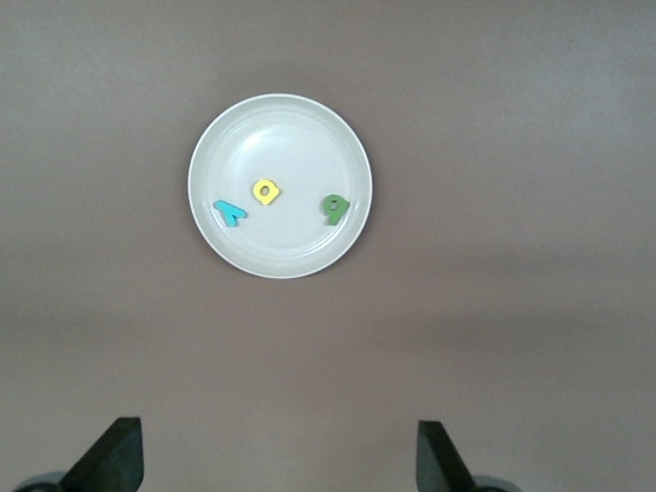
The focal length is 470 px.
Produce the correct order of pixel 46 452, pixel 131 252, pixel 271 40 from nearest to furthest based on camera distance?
pixel 271 40 → pixel 131 252 → pixel 46 452

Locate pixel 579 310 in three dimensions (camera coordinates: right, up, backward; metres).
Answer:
(0.302, -0.077, -0.566)

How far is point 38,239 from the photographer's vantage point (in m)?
0.532

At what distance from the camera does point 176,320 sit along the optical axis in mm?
556

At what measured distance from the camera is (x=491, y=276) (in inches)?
21.85

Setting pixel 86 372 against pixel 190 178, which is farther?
pixel 86 372

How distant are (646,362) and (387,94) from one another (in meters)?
0.457

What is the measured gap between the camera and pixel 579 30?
0.505 meters

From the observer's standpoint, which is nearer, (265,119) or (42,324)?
(265,119)

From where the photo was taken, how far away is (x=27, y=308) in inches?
21.57

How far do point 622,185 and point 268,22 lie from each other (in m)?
0.433

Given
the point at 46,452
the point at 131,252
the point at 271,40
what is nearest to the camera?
the point at 271,40

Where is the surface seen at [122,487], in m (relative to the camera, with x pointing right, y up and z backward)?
(-0.059, -0.070, -0.130)

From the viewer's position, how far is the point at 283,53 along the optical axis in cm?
50.1

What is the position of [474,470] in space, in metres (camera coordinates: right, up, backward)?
(0.191, -0.294, -0.605)

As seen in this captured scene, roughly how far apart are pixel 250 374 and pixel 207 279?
0.426ft

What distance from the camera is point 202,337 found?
1.841 feet

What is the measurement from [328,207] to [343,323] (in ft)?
0.465

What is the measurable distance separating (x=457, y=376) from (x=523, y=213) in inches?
8.36

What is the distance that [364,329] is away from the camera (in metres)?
0.564

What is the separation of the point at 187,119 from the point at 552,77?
15.67 inches

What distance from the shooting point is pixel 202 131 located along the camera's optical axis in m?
0.514
